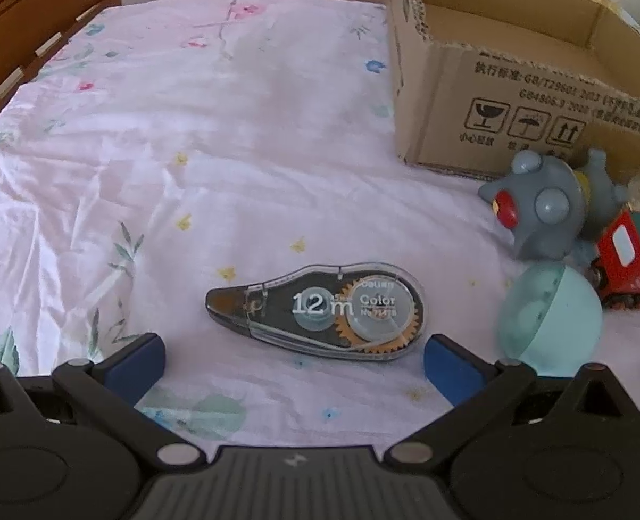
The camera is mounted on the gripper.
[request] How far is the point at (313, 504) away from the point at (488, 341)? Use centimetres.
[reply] Roughly 13.0 centimeters.
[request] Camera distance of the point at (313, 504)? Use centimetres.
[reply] Approximately 5.0 centimeters.
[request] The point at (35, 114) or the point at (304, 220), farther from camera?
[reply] The more distant is the point at (35, 114).
